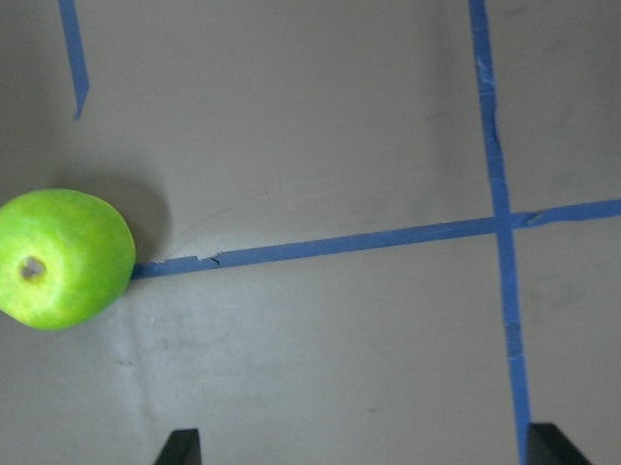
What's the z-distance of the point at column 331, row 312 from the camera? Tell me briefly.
Approximately 13.2 in.

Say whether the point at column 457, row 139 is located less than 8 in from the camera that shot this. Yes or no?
No.

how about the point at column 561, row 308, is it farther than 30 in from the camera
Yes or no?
No.

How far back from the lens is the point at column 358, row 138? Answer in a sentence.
It's roughly 12.7 in from the lens.

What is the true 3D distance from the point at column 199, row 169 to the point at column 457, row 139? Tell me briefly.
Looks like 6.2 in.

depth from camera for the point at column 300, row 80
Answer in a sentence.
It's about 12.6 in away.

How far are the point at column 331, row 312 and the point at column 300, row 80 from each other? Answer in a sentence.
They're about 5.6 in apart.

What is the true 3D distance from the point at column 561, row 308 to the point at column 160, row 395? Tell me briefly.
Roughly 10.3 in in a straight line.

